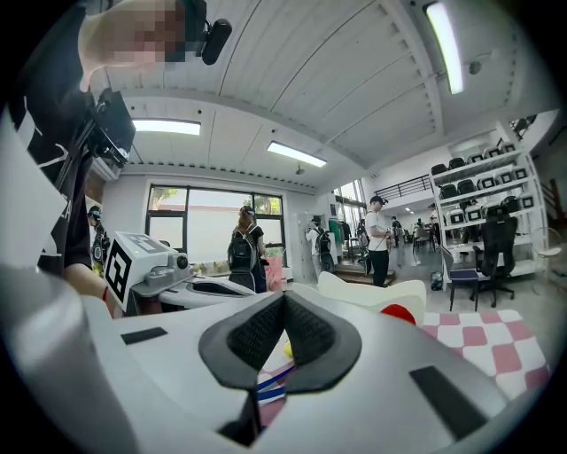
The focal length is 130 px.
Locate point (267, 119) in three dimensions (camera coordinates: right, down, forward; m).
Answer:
(-0.227, -1.418, 1.522)

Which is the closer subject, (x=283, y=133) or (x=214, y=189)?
(x=283, y=133)

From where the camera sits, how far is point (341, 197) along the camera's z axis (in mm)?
5056

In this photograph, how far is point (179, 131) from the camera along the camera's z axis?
1.221m

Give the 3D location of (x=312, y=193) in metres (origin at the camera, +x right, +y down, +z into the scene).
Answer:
(0.891, -1.010, 4.250)

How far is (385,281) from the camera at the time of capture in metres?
2.056

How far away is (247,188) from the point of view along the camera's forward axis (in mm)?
3311

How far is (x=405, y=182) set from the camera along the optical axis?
16.172 feet

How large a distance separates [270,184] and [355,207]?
4.066m

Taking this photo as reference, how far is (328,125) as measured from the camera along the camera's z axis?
71.35 inches

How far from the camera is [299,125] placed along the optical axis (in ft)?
5.938

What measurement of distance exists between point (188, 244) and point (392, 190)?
8.371 meters

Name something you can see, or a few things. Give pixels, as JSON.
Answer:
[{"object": "bag", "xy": [372, 297]}]

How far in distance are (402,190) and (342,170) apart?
4.590 m

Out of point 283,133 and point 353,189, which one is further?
point 353,189

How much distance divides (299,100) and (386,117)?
1448mm

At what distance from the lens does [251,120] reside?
1.632 metres

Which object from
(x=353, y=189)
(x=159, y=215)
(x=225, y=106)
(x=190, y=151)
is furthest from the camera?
(x=353, y=189)
